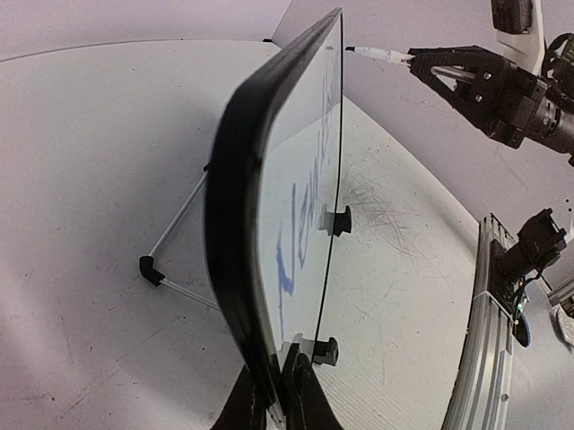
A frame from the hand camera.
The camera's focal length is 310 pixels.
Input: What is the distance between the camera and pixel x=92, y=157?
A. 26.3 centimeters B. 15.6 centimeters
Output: A.
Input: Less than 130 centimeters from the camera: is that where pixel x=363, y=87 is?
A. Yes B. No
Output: A.
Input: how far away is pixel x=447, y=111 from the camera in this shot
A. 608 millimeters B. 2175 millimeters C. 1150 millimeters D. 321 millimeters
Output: A.
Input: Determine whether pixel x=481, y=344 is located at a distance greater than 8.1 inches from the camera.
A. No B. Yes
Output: B.
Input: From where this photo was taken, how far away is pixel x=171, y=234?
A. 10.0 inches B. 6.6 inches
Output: A.
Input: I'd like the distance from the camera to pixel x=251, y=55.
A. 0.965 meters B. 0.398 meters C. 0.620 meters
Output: C.
